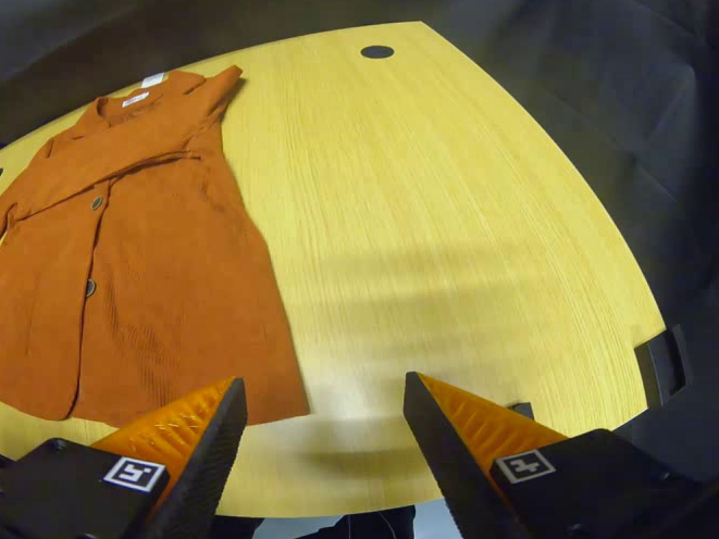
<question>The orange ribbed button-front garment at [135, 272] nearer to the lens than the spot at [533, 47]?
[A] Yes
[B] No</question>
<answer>A</answer>
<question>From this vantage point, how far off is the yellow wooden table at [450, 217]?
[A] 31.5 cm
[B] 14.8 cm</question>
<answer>A</answer>
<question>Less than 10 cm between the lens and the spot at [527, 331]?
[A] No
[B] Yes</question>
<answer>A</answer>
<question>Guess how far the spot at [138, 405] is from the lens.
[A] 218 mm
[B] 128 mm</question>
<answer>A</answer>
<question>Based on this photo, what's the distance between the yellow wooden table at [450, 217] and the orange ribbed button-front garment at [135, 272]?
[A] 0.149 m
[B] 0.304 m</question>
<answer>B</answer>
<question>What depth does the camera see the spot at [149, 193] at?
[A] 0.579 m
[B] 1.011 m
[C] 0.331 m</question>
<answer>C</answer>
